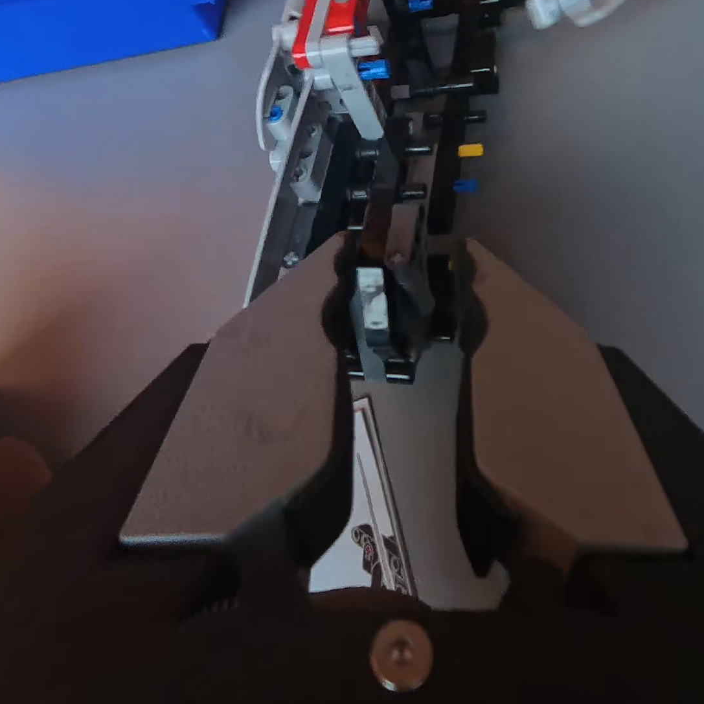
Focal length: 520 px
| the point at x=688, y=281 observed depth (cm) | 16.8 |
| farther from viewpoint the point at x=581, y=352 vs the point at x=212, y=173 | point at x=212, y=173 |
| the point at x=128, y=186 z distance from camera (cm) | 28.0 |
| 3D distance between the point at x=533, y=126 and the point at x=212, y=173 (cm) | 15.7 |
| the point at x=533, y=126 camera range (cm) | 20.2 |
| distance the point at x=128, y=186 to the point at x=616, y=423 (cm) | 27.4 |
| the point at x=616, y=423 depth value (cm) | 7.7 |
